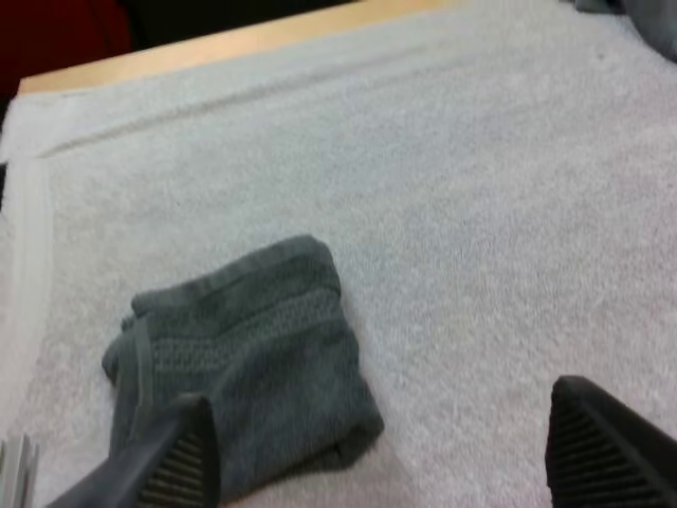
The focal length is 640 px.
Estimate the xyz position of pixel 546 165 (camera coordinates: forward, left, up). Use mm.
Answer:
(400, -120, 62)

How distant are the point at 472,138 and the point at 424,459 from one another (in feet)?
0.726

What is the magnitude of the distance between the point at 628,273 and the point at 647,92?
15.4 cm

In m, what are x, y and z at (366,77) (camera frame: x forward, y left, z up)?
(0.471, -0.011, 0.137)

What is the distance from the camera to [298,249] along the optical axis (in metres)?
0.340

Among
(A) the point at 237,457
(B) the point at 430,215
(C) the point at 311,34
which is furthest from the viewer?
(C) the point at 311,34

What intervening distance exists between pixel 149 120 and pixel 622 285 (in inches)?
13.14

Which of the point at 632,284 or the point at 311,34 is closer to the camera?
the point at 632,284

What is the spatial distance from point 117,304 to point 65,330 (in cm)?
3.0

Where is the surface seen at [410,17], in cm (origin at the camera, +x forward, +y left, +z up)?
(51.3, -4.7, 19.6)

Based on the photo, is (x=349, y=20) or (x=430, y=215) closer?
(x=430, y=215)

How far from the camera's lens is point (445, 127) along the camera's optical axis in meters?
0.428

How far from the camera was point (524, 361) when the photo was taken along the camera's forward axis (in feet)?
1.021

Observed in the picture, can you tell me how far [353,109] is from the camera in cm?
44.8

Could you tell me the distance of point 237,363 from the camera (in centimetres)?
29.8

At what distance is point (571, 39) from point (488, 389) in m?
0.295

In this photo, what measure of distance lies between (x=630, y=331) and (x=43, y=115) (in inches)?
17.25

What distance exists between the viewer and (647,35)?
1.487 feet

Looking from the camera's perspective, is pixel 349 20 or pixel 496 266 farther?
pixel 349 20

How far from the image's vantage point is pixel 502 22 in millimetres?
496

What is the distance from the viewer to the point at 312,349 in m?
0.301

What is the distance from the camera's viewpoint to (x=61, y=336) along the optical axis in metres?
0.350

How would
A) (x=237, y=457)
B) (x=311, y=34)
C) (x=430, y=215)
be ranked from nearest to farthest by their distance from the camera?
(x=237, y=457) → (x=430, y=215) → (x=311, y=34)
